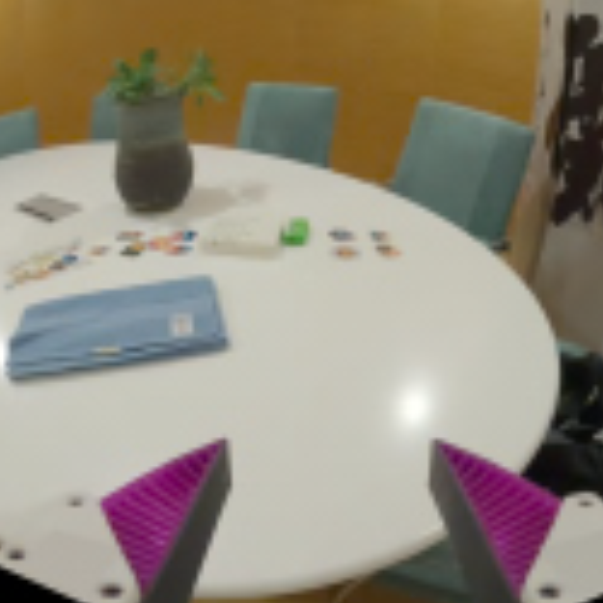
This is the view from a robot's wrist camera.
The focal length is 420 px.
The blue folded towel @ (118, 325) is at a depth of 1.9ft.
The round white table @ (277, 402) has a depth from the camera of 1.6ft.
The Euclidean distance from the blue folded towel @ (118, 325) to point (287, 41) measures 9.5ft.
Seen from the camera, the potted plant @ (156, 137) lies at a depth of 2.9ft.
